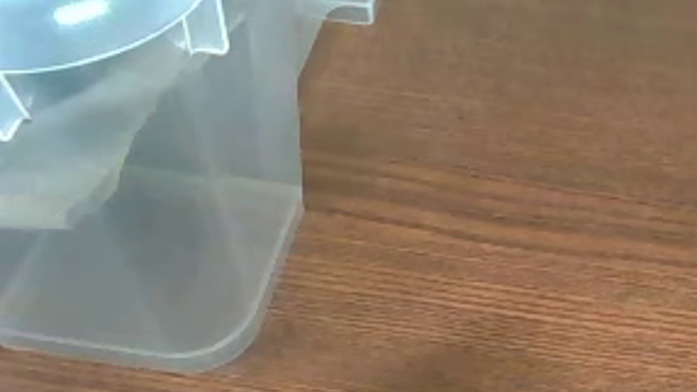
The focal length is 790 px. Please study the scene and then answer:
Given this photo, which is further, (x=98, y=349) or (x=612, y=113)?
(x=612, y=113)

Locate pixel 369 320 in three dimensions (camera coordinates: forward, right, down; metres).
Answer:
(0.250, 0.007, 0.039)

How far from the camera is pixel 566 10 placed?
1.149 ft

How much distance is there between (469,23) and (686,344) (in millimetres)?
176

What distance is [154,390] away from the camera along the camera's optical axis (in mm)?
242

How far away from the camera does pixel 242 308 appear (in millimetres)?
238

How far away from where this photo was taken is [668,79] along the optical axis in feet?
1.03

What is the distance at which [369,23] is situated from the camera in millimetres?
352

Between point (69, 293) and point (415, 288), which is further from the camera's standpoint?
point (415, 288)

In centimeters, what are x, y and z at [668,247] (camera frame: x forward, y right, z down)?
(25.7, 11.0, 1.7)

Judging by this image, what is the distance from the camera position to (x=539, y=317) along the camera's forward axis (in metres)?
0.24

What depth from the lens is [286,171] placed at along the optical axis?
0.26m

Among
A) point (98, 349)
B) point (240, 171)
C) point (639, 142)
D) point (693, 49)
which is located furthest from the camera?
point (693, 49)

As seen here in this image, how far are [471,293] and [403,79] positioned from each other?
109 mm

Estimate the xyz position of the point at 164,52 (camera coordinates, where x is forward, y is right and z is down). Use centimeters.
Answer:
(16.1, -3.4, -2.7)

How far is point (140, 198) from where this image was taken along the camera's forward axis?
19.2 cm

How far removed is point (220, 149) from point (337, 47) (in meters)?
0.15

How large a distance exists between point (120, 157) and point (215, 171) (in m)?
0.03

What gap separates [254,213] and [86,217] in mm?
51

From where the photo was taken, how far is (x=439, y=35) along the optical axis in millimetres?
344

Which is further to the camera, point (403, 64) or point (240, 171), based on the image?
point (403, 64)

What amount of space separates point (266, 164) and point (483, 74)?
0.406 ft

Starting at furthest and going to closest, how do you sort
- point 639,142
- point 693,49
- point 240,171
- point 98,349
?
point 693,49, point 639,142, point 98,349, point 240,171
